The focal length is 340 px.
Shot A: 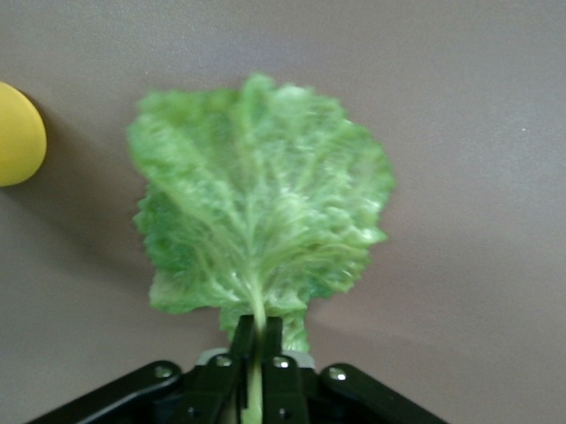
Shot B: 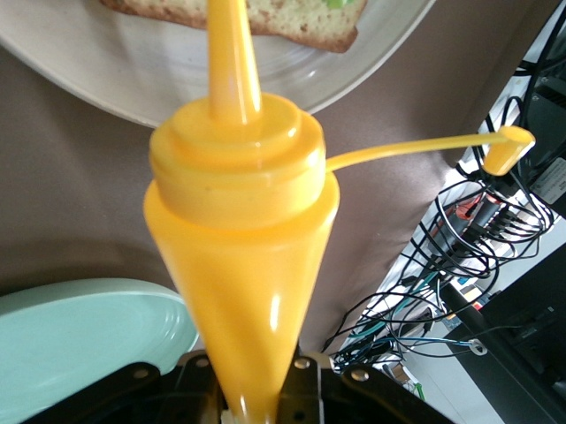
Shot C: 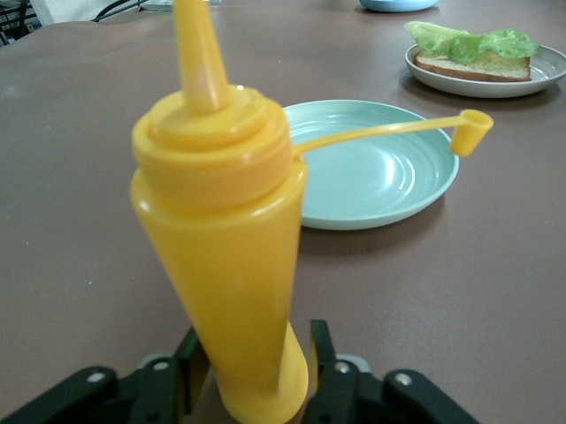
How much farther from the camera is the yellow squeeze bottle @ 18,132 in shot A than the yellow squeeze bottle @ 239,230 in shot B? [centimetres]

6.9 cm

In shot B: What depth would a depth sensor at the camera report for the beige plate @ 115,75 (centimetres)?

12.7 cm

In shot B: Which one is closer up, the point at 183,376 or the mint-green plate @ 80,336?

The point at 183,376

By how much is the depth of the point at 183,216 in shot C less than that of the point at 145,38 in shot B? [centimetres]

5.8 cm

